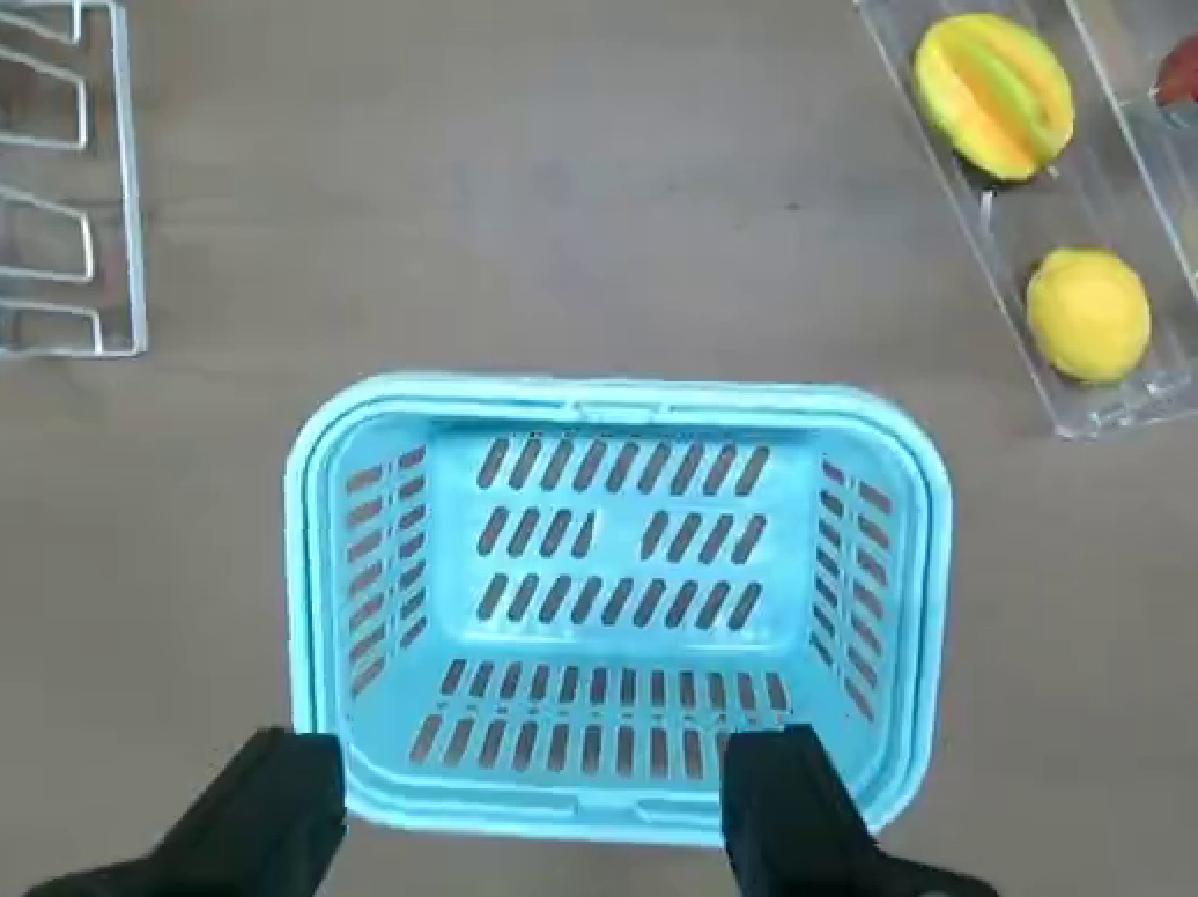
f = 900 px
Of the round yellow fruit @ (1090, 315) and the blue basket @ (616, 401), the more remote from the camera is the round yellow fruit.
